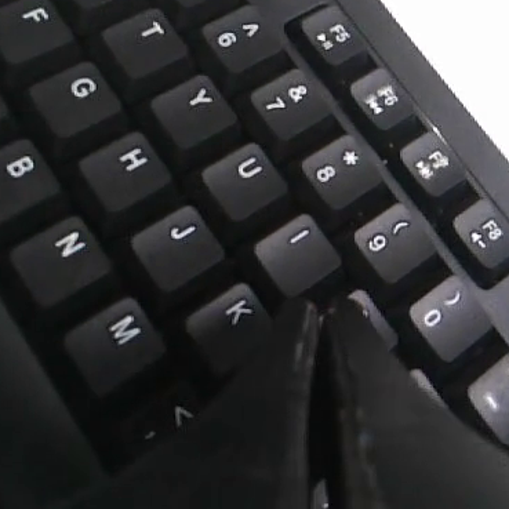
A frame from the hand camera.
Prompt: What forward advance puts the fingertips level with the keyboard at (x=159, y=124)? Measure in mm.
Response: About 37 millimetres, forward only.

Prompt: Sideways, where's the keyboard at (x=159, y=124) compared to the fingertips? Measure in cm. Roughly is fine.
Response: 3 centimetres left, more or less.

